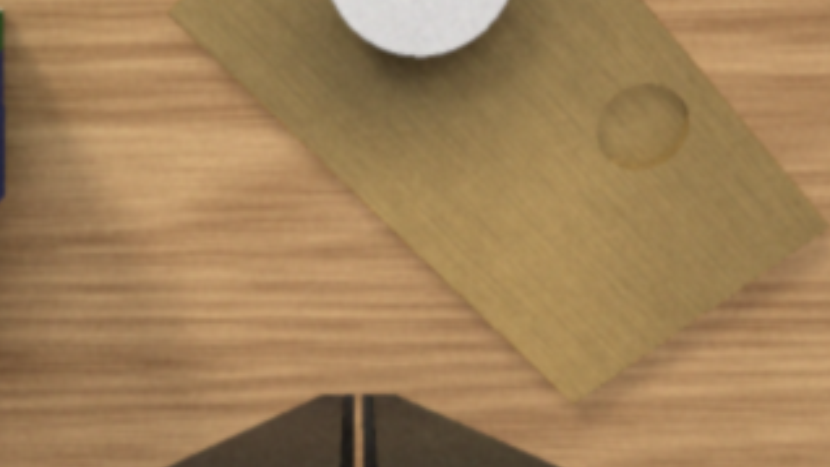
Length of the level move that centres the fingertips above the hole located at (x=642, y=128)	5.3 centimeters
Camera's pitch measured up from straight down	25°
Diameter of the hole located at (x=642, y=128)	1.6 centimeters
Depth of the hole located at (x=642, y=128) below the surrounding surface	0.4 centimeters
